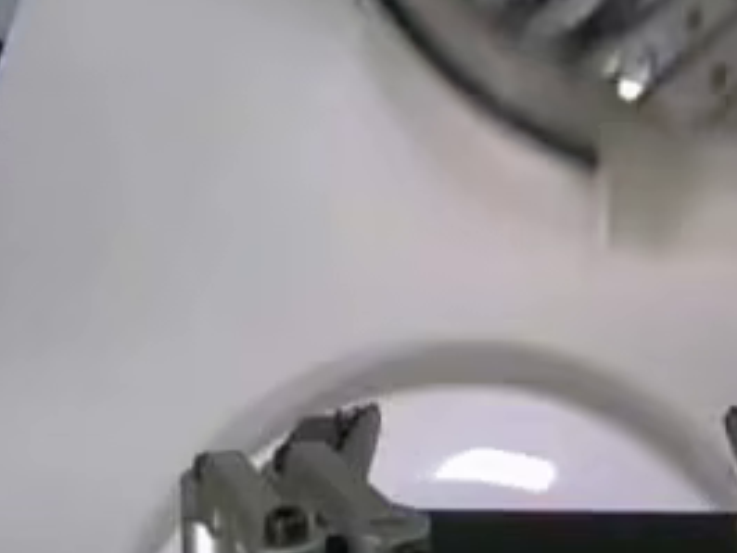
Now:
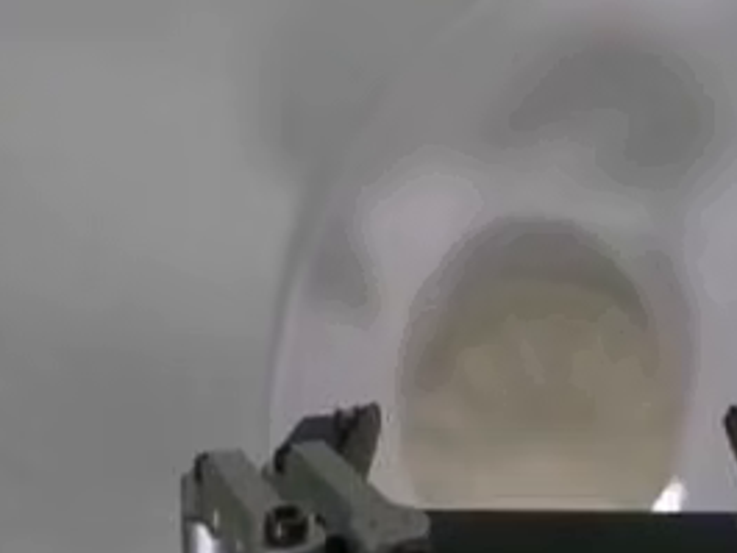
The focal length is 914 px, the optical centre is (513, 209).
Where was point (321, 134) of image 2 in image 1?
[149, 511]
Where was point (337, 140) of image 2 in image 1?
[160, 516]
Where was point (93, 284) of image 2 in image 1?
out of view
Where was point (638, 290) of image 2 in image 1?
out of view
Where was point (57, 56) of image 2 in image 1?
out of view
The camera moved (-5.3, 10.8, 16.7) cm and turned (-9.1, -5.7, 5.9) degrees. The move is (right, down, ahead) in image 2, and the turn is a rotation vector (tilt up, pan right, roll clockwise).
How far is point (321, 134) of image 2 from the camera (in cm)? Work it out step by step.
Match in image 1: (149, 511)
Lens distortion: small
Corrected for the turn = (149, 511) rotated by (9.1, 5.7, -5.9) degrees = (286, 378)
Disparity in y = 378 - 134 = 244 px
Pixels from centre = 378 - 209 = 169 px
Depth = (focal length * move down - pixels from centre * move ahead) / disparity = (914 * 10.8 - 169 * 16.7) / 244 = (9871.2 - 2822.3) / 244 = 7048.9 / 244 = 28.9 cm
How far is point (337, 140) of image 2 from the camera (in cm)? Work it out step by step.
Match in image 1: (160, 516)
Lens distortion: small
Corrected for the turn = (160, 516) rotated by (9.1, 5.7, -5.9) degrees = (296, 382)
Disparity in y = 382 - 140 = 242 px
Pixels from centre = 382 - 209 = 173 px
Depth = (focal length * move down - pixels from centre * move ahead) / disparity = (914 * 10.8 - 173 * 16.7) / 242 = (9871.2 - 2889.1) / 242 = 6982.1 / 242 = 28.9 cm
